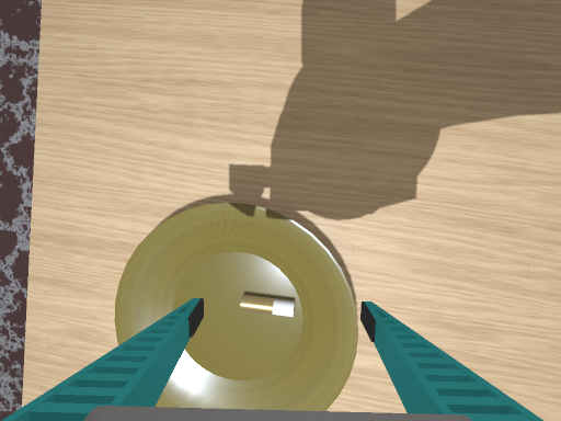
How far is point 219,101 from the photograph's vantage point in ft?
0.849

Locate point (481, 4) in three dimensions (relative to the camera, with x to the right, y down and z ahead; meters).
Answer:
(0.170, -0.174, 0.229)

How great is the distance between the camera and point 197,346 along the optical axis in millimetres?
275

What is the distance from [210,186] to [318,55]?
157mm

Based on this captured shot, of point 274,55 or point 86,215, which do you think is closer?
point 274,55

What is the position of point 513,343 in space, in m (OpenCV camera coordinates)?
(0.212, 0.121, 0.247)

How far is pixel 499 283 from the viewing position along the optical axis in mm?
244

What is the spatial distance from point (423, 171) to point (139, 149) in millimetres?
272

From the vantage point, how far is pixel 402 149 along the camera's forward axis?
0.245m

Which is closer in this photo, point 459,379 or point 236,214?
point 459,379

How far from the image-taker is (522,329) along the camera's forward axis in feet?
0.805

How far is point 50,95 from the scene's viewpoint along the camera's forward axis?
27.6 cm

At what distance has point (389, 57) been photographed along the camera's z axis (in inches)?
9.45

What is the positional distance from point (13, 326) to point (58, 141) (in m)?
1.241

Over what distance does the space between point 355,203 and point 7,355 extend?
5.008ft

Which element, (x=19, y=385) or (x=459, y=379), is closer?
(x=459, y=379)

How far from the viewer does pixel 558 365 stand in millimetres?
244

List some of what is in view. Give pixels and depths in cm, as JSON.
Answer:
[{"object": "battery", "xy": [267, 305], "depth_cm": 25.0}, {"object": "plate", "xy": [233, 338], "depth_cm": 27.1}]
